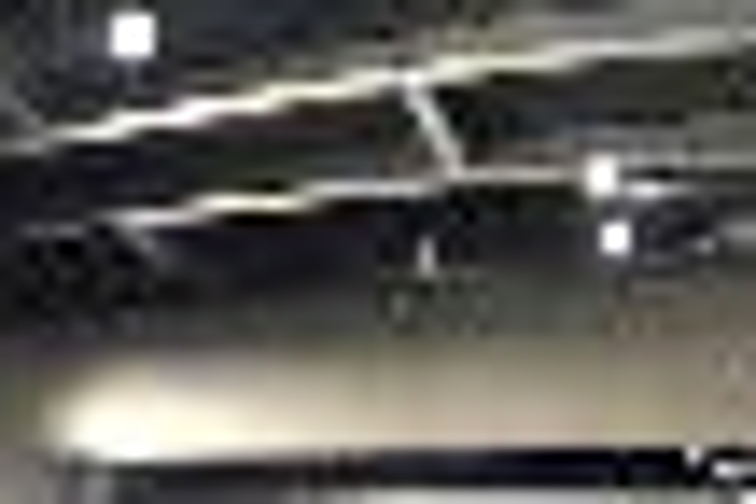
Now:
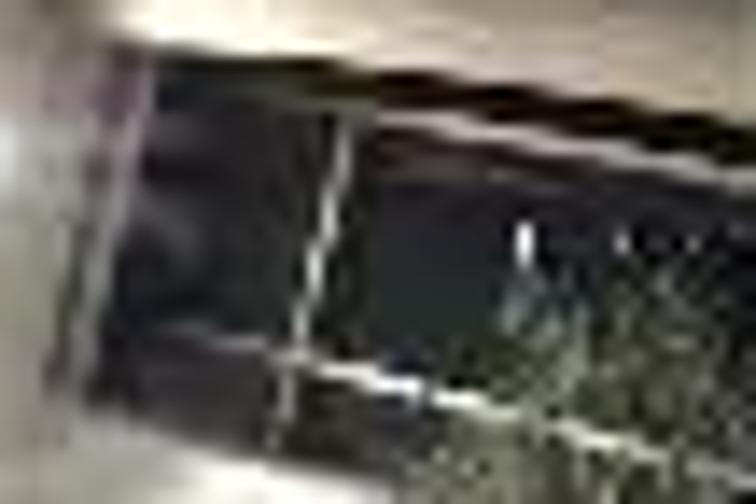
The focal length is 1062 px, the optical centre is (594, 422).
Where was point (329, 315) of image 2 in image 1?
out of view
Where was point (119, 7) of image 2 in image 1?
[65, 427]
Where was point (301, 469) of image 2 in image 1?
out of view
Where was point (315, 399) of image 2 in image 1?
out of view
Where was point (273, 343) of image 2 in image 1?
out of view
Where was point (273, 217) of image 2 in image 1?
out of view
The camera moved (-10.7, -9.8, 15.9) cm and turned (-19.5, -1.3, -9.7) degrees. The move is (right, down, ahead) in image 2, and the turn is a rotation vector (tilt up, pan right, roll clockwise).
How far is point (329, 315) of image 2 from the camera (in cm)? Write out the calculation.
Same point in image 1: out of view, so can't triangulate
Estimated depth ≈ 350.8 cm
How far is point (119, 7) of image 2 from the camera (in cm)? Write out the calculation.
Same point in image 1: (65, 427)
Lens distortion: too large to triangulate
Estimated depth ≈ 284.2 cm
